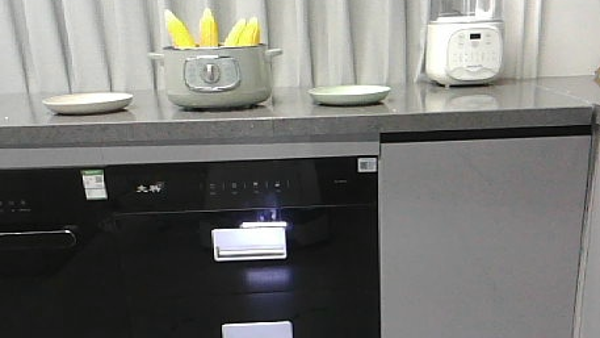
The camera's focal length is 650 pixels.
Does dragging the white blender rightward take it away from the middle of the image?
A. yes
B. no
A. yes
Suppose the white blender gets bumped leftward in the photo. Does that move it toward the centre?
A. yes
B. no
A. yes
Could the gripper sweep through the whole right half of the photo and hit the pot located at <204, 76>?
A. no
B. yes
A. no
